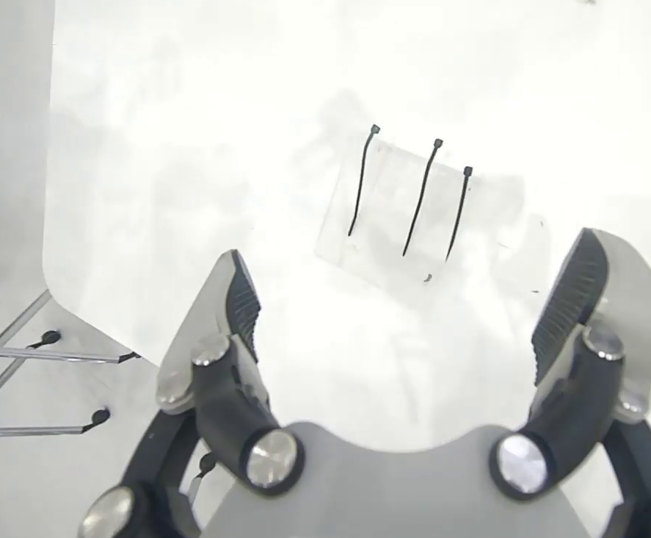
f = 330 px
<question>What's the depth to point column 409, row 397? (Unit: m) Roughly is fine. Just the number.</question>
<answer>0.27</answer>
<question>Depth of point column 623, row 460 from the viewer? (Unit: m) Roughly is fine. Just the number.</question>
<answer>0.07</answer>
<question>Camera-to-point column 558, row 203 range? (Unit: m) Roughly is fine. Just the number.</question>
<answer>0.18</answer>
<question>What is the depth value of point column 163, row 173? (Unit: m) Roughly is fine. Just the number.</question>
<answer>0.37</answer>
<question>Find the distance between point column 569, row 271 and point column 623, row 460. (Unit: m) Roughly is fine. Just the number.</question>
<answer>0.04</answer>
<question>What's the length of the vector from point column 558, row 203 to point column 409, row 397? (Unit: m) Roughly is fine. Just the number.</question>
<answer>0.19</answer>
